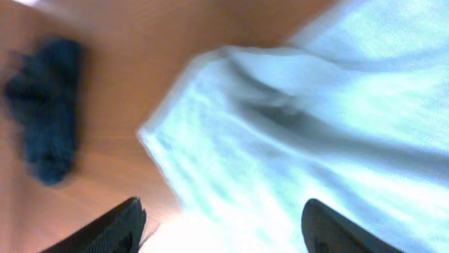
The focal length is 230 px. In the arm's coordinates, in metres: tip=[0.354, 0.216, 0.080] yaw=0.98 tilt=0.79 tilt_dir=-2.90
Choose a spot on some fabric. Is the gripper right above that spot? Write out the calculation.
Fabric: pixel (293, 123)
Spot straight below the gripper: (296, 181)
Error right in the image: about -0.001 m
Error up in the image: about 0.043 m
Image right, in the arm's axes = (cos(yaw), sin(yaw)) = (cos(0.98), sin(0.98)) = (0.557, 0.830)
Image up, in the arm's axes = (-sin(yaw), cos(yaw)) = (-0.830, 0.557)
Move = error right * image right + error up * image up = -0.001 * (0.557, 0.830) + 0.043 * (-0.830, 0.557) = (-0.036, 0.023) m
Goal = tip + move = (0.354, 0.216) + (-0.036, 0.023) = (0.318, 0.239) m
Distance to move = sqrt((-0.036)^2 + 0.023^2) = 0.043 m
Lined up (within 0.02 m)? 0.043 >= 0.02, so no
